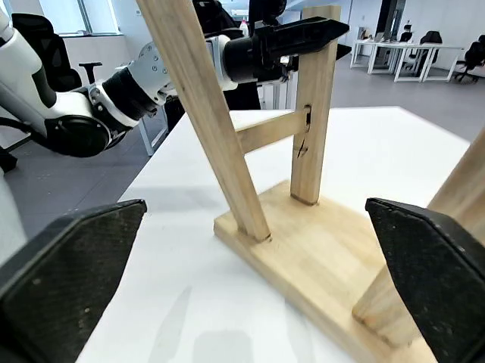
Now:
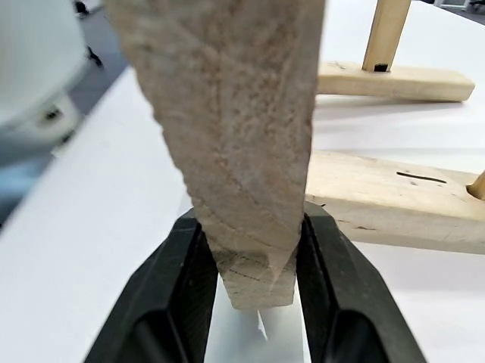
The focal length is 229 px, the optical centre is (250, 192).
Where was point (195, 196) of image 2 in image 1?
moved
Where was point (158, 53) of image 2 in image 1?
moved
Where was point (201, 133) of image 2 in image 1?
moved
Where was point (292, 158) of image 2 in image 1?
moved
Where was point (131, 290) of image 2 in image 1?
on the gripper
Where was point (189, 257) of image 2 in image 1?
on the gripper
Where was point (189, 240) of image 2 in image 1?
on the gripper
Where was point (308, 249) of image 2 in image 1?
on the gripper
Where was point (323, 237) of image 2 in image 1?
on the gripper
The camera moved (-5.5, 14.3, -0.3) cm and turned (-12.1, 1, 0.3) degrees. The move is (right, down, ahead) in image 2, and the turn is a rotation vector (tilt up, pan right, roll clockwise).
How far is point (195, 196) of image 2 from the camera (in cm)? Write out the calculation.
In image 1: it moved, so can't triangulate
Depth ≈ 5.8 cm
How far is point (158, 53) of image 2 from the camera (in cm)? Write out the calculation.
In image 1: it moved, so can't triangulate
Depth ≈ 4.2 cm
